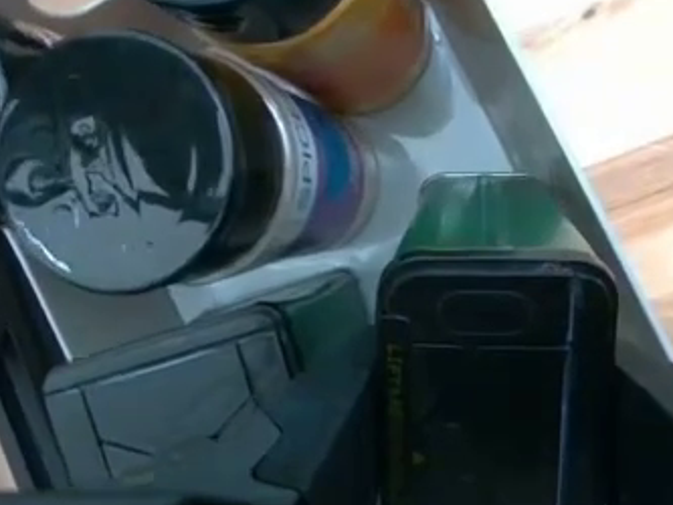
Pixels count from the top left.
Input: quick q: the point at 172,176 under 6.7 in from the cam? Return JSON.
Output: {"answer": true}
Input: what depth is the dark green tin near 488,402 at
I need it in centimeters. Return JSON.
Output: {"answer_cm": 8.4}
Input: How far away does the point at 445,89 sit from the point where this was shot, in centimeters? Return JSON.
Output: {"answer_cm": 20.8}
